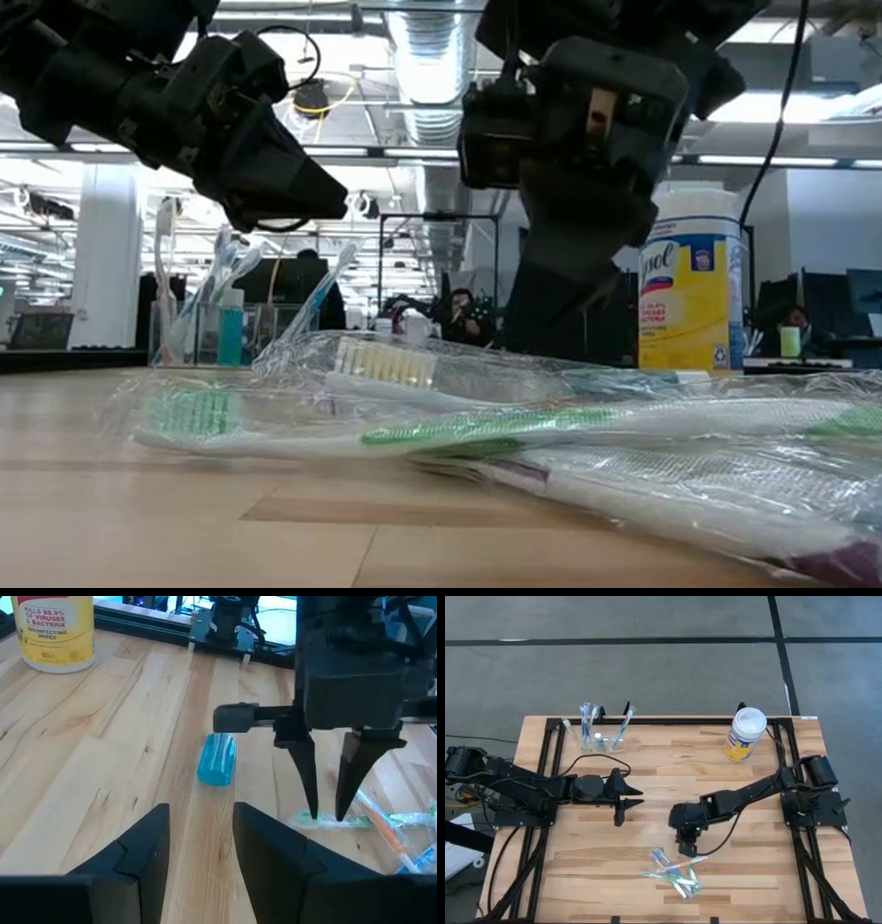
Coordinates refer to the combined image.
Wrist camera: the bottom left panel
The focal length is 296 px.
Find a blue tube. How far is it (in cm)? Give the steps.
Pixel: (217, 760)
Edges: (199, 760), (235, 760)
Span in pixels = 235 - 199 = 36 px
Actual span ≈ 3.9 cm
Depth = focal length · actual span / span in pixels = 296 · 3.9 / 36 = 32.1 cm
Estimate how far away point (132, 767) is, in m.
0.310
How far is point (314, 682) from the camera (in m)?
0.160
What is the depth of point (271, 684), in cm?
50.2
